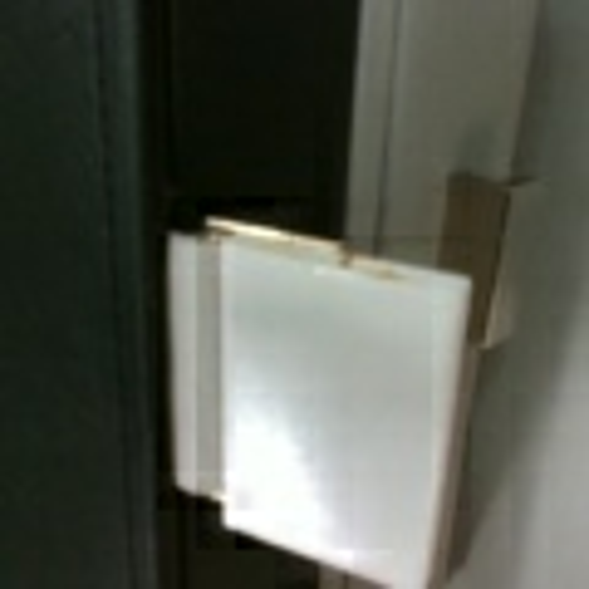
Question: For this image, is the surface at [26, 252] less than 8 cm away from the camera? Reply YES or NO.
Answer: NO

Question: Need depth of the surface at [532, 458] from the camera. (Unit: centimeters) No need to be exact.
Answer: 20 cm

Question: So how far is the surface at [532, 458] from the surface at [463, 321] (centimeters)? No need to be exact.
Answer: 13 cm

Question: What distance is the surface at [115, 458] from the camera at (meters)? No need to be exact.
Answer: 0.12 m

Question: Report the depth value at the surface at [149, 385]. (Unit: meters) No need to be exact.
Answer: 0.11 m

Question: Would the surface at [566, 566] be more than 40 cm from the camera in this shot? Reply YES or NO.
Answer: NO

